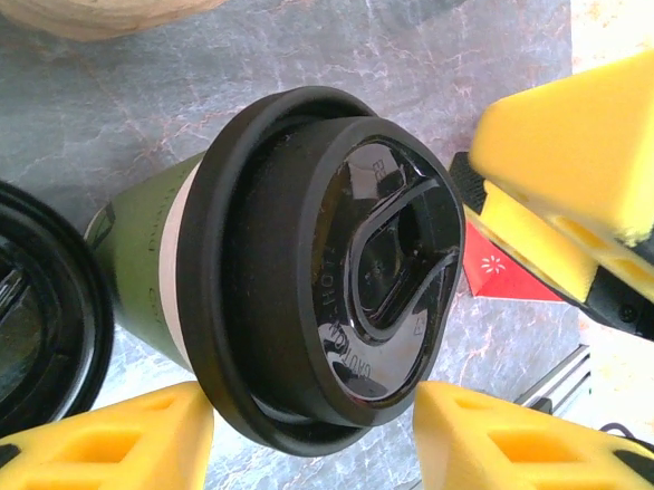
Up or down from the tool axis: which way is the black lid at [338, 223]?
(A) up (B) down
A
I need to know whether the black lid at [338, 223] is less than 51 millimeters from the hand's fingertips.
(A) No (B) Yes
B
